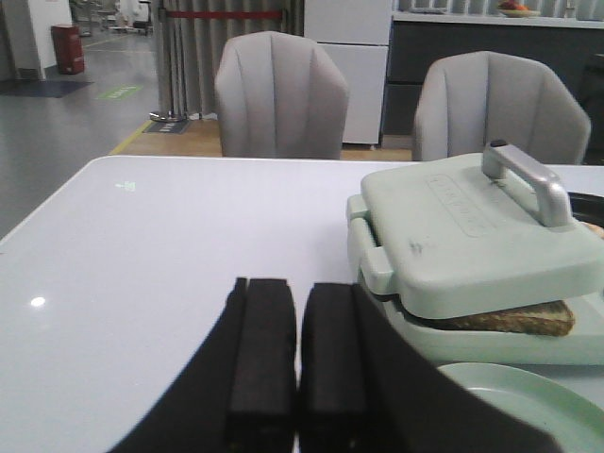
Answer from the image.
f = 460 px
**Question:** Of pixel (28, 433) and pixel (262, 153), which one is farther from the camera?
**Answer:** pixel (262, 153)

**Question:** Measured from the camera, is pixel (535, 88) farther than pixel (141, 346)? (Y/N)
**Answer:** Y

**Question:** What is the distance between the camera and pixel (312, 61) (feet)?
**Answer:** 5.6

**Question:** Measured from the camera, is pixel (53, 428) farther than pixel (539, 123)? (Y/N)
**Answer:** N

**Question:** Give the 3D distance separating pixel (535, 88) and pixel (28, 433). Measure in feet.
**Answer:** 4.7

